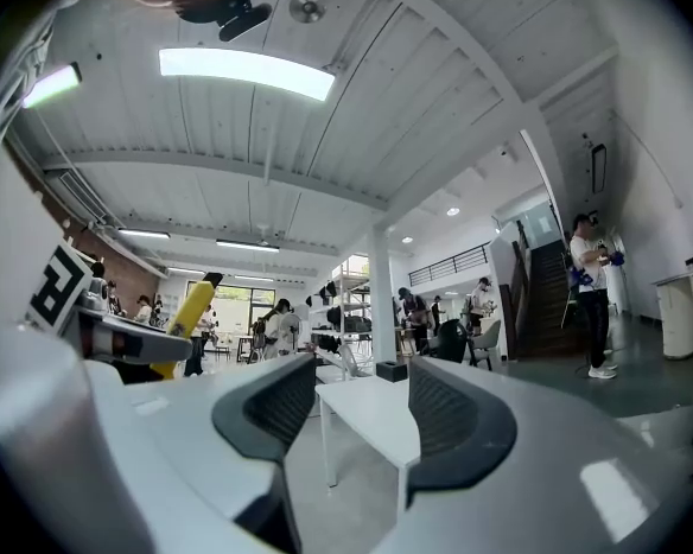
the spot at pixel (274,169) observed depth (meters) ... 1.806
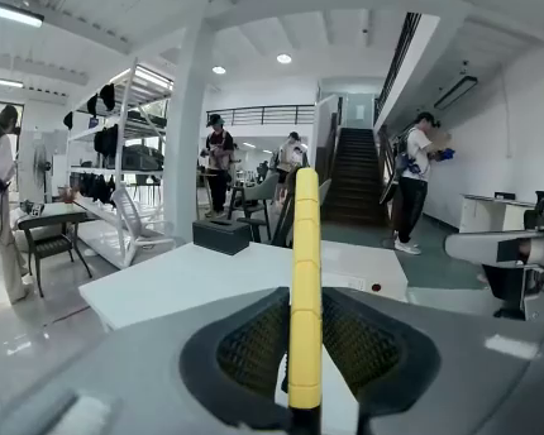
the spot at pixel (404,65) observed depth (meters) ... 1.878
